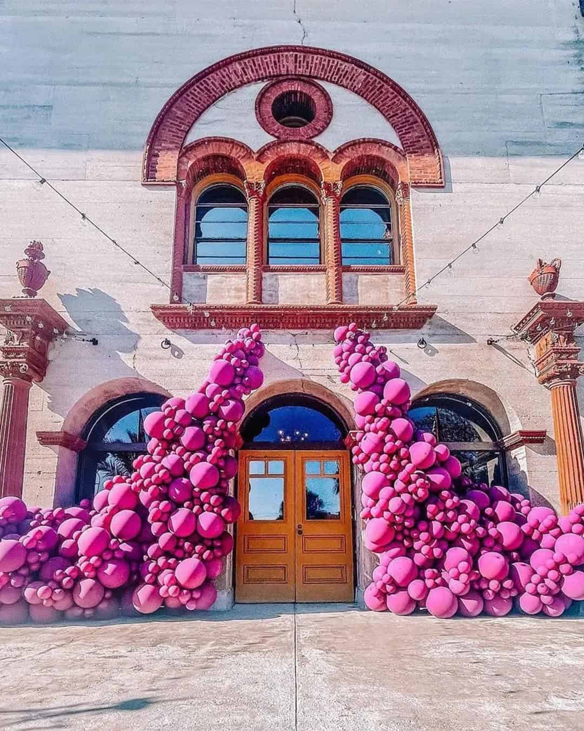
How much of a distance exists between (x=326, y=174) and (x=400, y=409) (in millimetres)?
4005

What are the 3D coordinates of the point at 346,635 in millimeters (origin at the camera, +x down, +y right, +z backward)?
(2438, 495, -4828)

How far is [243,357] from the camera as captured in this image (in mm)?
6461

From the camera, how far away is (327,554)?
736cm

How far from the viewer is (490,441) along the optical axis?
7578mm

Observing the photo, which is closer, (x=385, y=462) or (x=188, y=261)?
(x=385, y=462)

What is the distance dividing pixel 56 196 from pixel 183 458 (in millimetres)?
4776

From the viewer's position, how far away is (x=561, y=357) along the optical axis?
22.8ft

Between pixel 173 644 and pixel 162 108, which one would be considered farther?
pixel 162 108

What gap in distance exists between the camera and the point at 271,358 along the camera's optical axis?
7.29 metres

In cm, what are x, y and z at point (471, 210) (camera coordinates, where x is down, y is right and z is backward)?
(-235, 273, -812)

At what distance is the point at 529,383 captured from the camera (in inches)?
287

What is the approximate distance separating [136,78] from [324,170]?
341cm

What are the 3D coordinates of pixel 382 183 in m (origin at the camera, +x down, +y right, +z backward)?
(-2.95, 1.46, -8.68)

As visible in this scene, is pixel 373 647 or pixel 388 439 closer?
pixel 373 647

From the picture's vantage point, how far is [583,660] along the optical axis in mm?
3953

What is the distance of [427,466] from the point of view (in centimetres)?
586

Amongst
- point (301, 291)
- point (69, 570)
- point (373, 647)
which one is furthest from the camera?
point (301, 291)

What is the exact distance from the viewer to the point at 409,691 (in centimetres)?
319

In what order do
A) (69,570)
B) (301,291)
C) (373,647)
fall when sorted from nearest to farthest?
(373,647) → (69,570) → (301,291)

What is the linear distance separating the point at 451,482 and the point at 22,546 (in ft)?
15.3

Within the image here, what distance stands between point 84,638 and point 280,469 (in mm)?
3424

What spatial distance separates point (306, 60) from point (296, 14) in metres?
0.97
